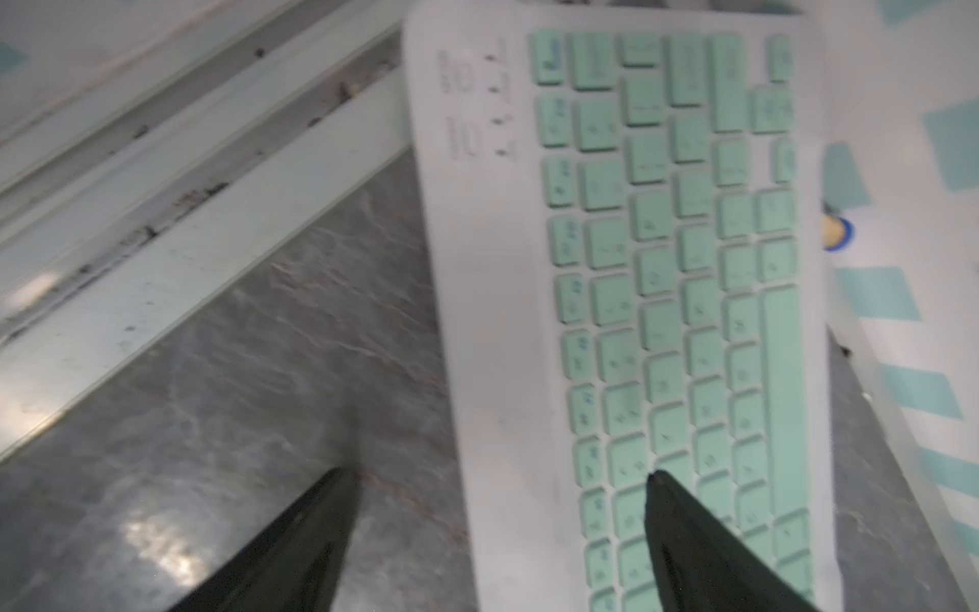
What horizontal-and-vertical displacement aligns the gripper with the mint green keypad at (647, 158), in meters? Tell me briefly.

Just 0.051 m to the right and 0.075 m up.

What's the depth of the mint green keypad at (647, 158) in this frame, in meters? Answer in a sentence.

It's roughly 0.113 m from the lens.

